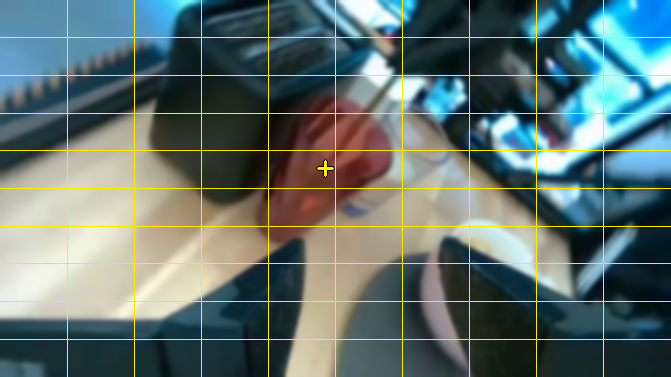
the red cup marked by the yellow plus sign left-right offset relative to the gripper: left: 0.8 in
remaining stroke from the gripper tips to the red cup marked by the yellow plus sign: 6.7 in
